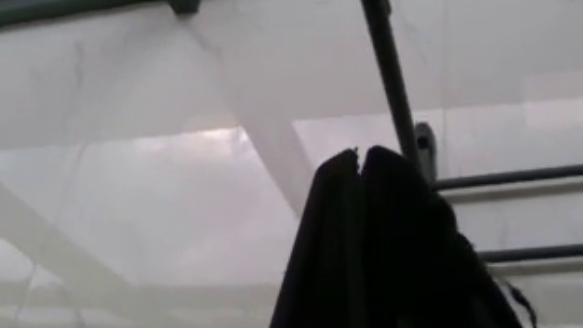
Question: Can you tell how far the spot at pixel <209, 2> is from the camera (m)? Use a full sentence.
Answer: Along the camera's viewing axis, the spot at pixel <209, 2> is 1.56 m out.

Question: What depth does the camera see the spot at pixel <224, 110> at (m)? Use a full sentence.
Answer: From the lens, the spot at pixel <224, 110> is about 1.32 m away.

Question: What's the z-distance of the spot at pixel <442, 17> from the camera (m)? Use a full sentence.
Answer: From the lens, the spot at pixel <442, 17> is about 1.30 m away.

